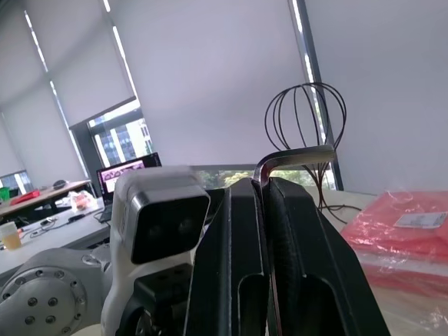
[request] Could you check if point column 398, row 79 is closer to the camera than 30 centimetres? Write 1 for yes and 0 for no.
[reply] 0
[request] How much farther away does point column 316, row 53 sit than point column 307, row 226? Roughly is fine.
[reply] 79 centimetres
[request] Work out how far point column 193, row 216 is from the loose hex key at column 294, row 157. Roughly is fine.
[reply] 9 centimetres
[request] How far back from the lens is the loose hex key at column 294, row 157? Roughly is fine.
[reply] 10 centimetres
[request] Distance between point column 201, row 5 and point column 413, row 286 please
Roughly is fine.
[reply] 122 centimetres
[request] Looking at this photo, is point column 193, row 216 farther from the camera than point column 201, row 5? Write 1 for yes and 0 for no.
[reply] 0
